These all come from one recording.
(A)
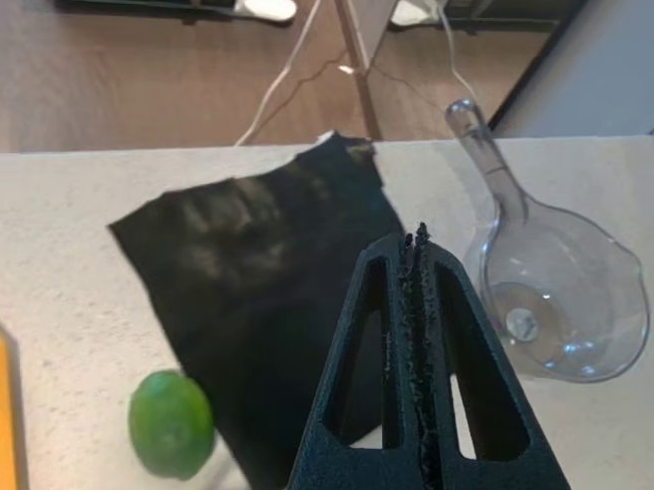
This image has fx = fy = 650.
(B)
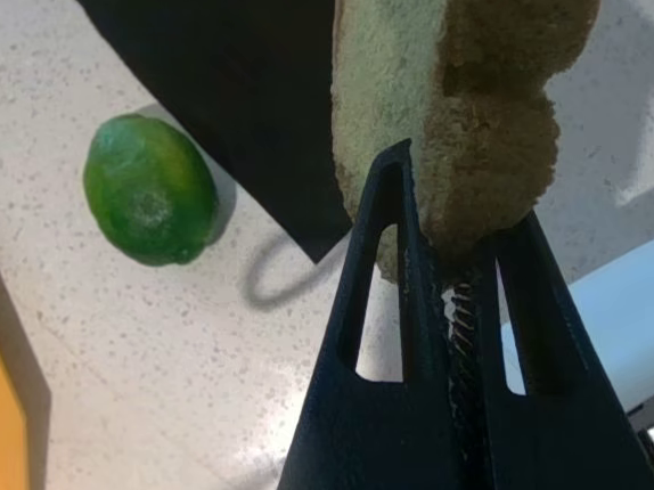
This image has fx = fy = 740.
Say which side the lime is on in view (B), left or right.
left
